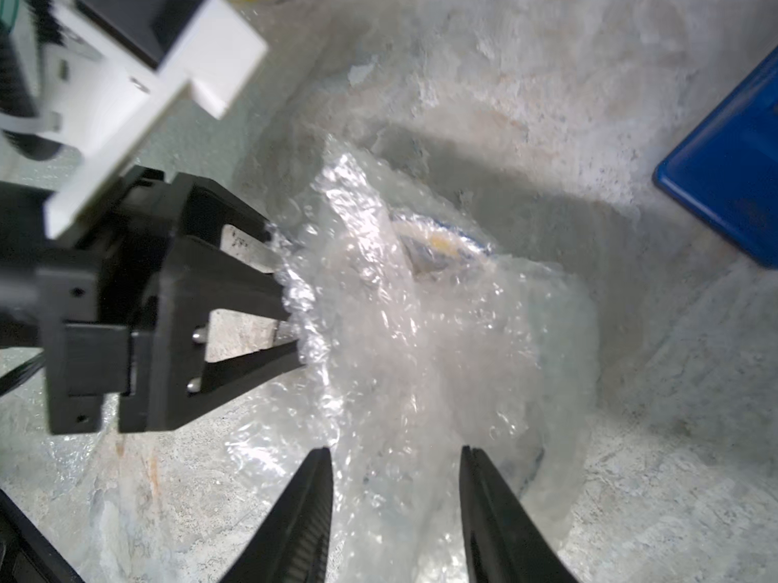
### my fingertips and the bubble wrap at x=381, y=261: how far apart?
roughly 66 mm

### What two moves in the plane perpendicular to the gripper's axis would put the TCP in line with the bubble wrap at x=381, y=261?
left by 3 mm; up by 32 mm

